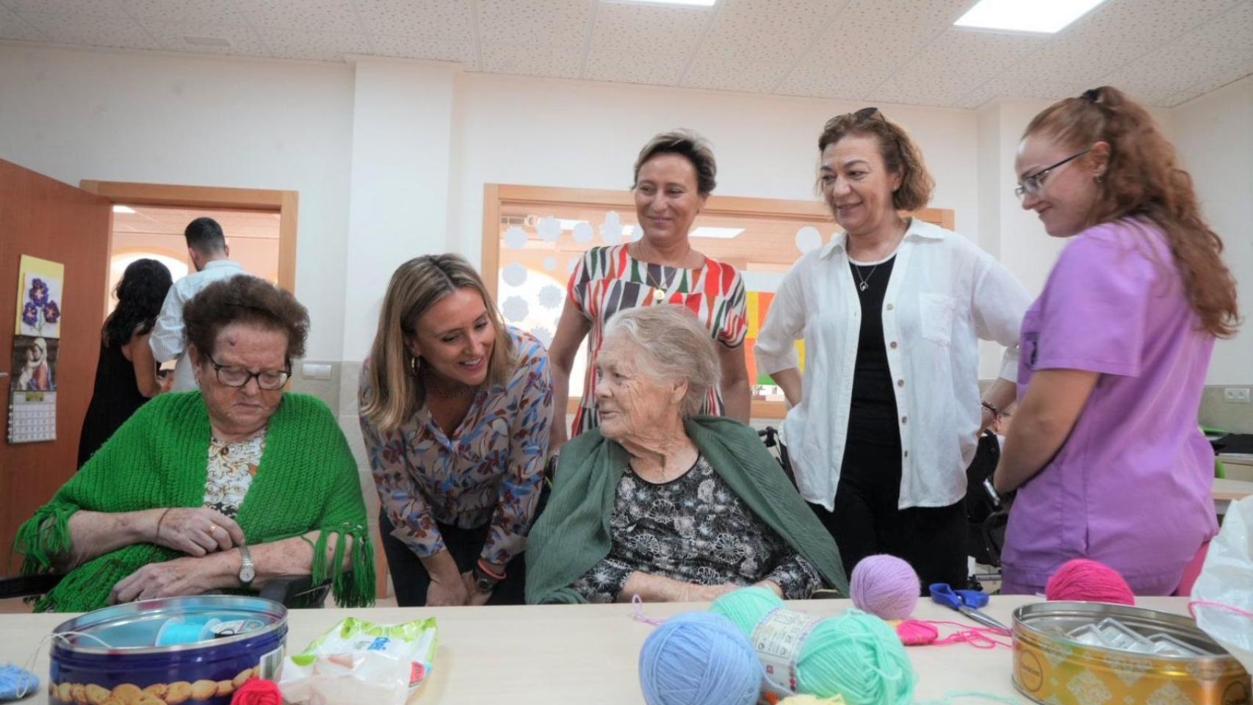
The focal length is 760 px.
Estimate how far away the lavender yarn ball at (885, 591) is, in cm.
114.6
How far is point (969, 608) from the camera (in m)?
1.236
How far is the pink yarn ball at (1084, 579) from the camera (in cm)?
110.6
